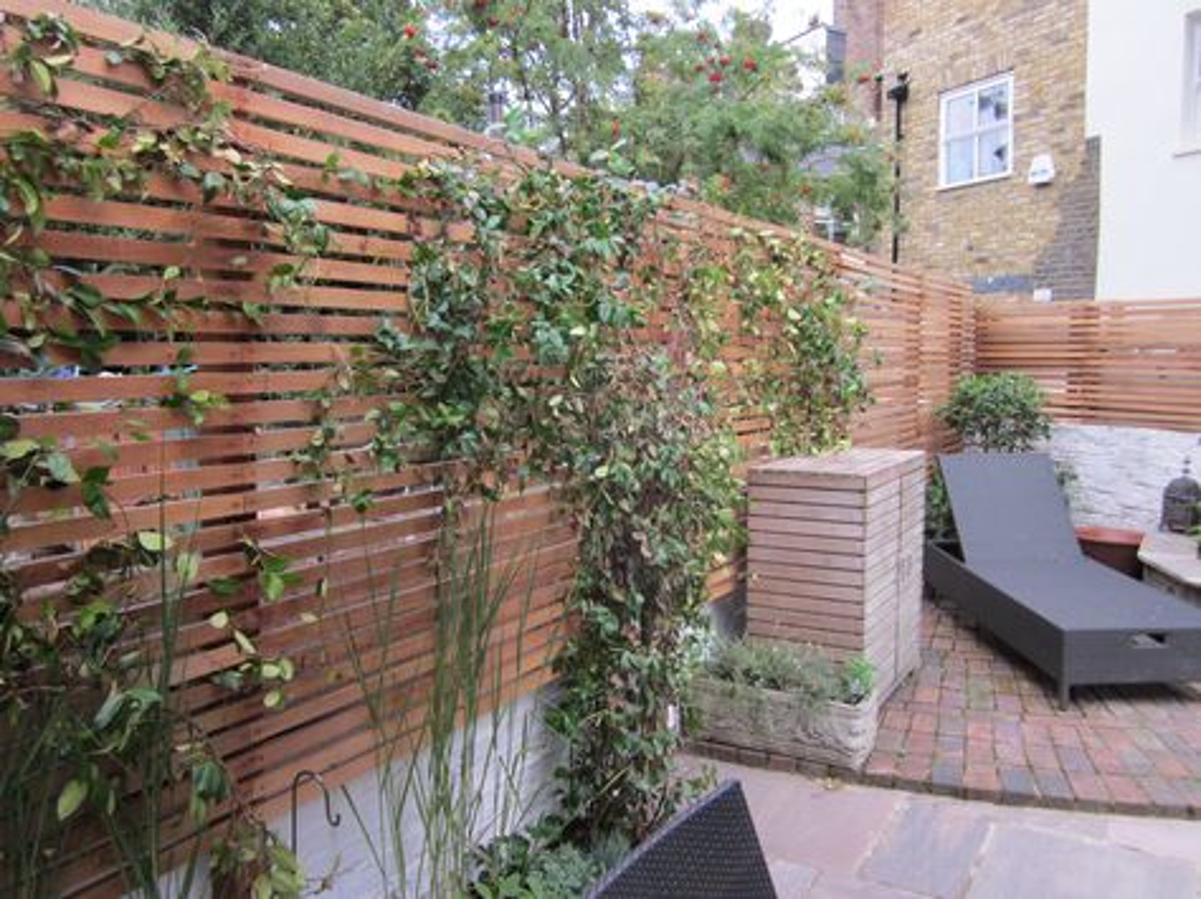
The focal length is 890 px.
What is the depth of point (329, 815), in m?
1.94
